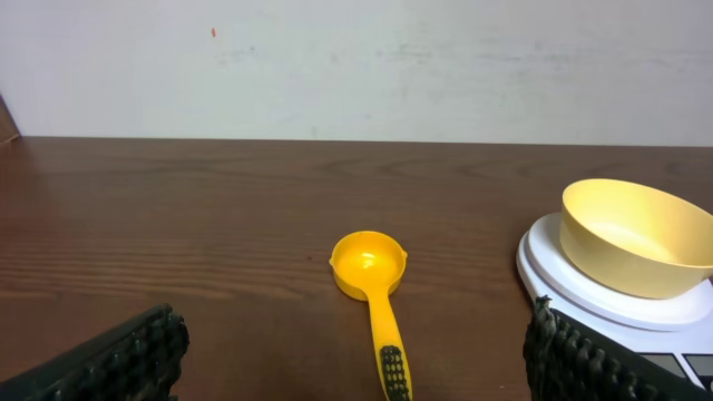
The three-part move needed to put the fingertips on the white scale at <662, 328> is 0.221 m right, 0.125 m down and 0.123 m forward.
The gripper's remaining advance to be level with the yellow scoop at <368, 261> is 0.218 m.
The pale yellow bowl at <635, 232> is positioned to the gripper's right.
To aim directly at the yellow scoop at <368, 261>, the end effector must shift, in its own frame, down.
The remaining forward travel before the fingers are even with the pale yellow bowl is 0.212 m.
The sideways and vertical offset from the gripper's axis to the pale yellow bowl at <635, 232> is 0.254 m right and 0.098 m down.
